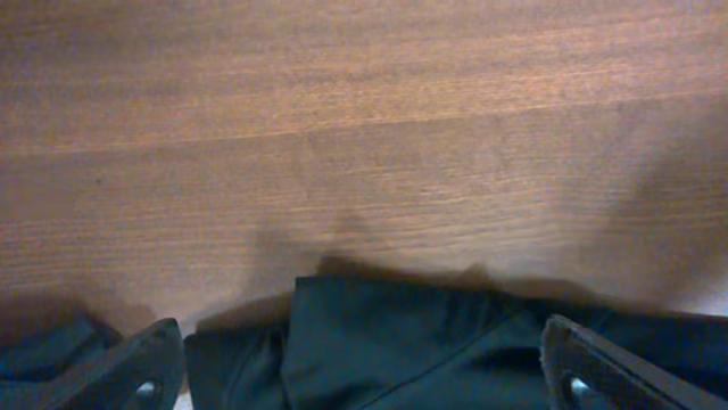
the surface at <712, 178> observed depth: 0.283 m.
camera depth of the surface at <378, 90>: 0.289 m.
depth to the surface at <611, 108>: 0.284 m.
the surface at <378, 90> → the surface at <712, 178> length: 0.268 m.
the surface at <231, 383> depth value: 0.261 m.
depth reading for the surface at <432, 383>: 0.255 m.
